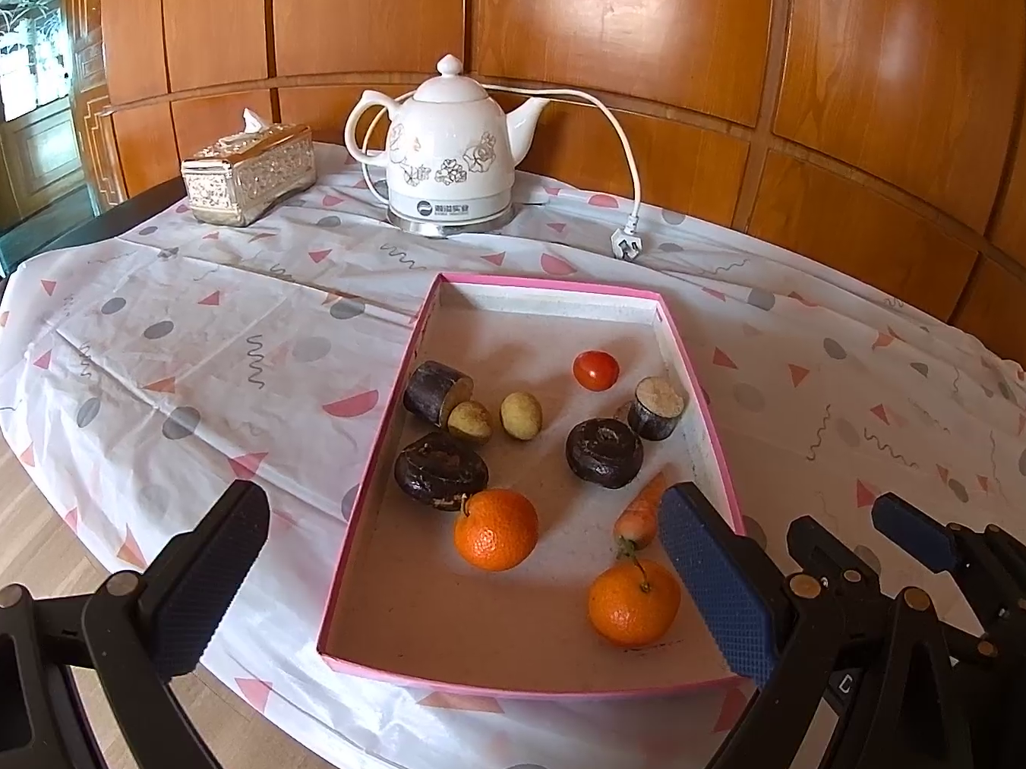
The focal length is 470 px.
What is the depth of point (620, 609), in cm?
16.3
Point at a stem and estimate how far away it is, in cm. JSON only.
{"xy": [644, 584], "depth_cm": 16.6}
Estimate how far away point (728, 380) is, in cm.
32.8
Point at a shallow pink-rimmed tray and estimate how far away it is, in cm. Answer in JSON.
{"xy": [383, 441], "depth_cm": 24.7}
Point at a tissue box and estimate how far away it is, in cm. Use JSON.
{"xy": [248, 183], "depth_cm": 53.6}
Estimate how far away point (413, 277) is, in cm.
43.3
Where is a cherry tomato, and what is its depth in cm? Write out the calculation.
Position in the image: (596, 369)
Opposite edges: (572, 371), (620, 371)
Span in the image = 620 - 572 = 48 px
True span: about 3.3 cm
Depth = focal length * true span / span in the image = 470 * 3.3 / 48 = 32.3 cm
